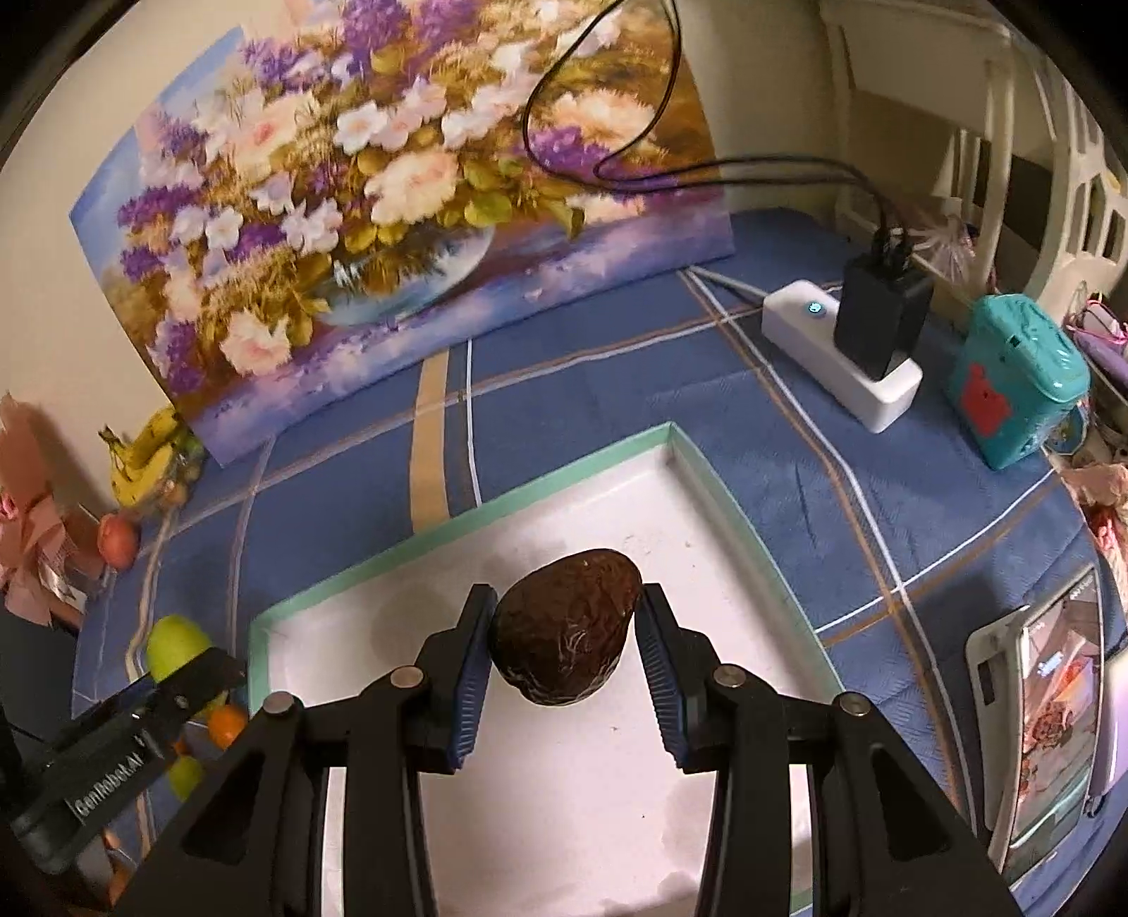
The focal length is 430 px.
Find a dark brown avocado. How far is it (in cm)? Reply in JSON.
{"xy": [565, 625], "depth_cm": 9.2}
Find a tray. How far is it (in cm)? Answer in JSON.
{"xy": [494, 776], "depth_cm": 16.3}
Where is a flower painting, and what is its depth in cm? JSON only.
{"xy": [395, 205], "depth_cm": 25.9}
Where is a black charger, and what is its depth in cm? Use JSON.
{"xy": [857, 346], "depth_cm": 18.7}
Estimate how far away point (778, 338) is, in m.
0.249
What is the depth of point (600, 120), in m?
0.234
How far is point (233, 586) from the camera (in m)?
0.274
